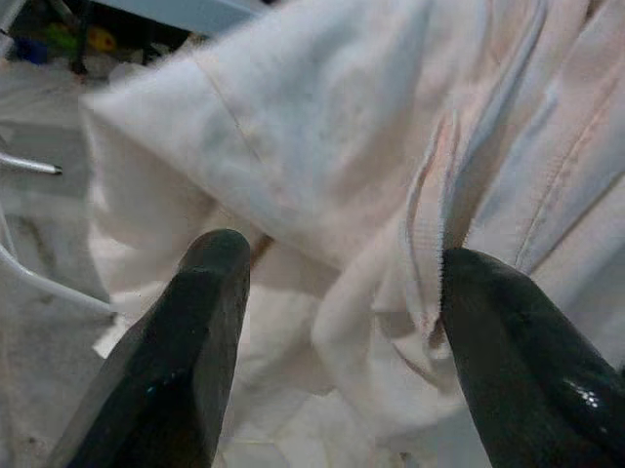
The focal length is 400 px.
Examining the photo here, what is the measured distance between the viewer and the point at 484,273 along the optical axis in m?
0.08

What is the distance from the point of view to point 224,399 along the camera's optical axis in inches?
2.83

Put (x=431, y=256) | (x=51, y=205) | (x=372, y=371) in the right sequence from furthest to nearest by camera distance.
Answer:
(x=51, y=205) → (x=372, y=371) → (x=431, y=256)

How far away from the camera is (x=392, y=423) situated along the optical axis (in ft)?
0.39

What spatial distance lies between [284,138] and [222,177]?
0.02 metres

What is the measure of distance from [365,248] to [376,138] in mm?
29

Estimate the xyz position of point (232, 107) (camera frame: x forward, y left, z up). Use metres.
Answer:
(0.096, 0.020, 0.031)

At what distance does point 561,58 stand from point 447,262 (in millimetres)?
58

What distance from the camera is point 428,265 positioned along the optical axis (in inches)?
3.51

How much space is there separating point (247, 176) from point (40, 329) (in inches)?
36.09

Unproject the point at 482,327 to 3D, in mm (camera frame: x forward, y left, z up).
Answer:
(75, -32, -18)

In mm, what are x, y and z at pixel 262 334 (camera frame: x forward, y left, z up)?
(140, 19, -36)

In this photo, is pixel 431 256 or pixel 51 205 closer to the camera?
pixel 431 256

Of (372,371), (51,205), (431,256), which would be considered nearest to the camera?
(431,256)

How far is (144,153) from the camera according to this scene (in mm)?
101

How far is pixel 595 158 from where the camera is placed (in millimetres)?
93

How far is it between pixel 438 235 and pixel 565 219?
0.04 m

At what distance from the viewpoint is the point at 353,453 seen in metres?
0.91

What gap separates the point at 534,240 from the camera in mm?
99

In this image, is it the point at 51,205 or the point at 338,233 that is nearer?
the point at 338,233

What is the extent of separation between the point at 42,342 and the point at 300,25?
924mm

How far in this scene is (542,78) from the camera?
9.6 cm
